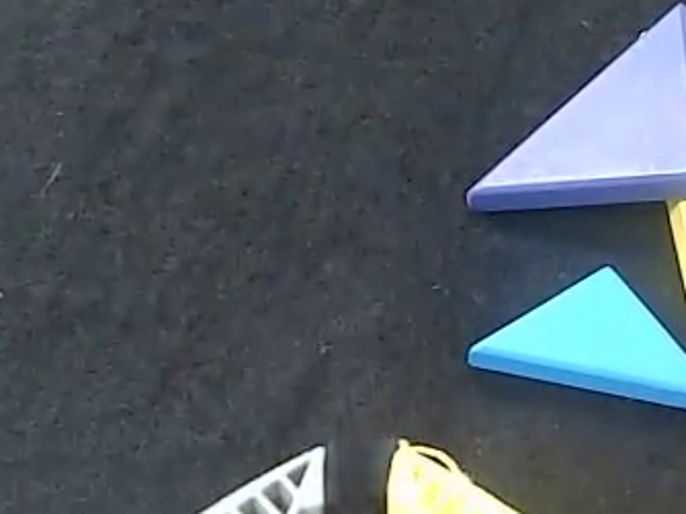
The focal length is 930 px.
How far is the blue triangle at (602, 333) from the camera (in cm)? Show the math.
Actual span ≈ 2.5 cm
Edges: (592, 389), (615, 271)
Apparent span = √((615 − 592)² + (389 − 271)²) = 120 px
Distance from the camera = focal length × actual span ÷ apparent span = 930 × 2.5 ÷ 120 = 19.4 cm
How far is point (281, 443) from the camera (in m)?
0.181
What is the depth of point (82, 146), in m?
0.213
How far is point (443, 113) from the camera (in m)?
0.217
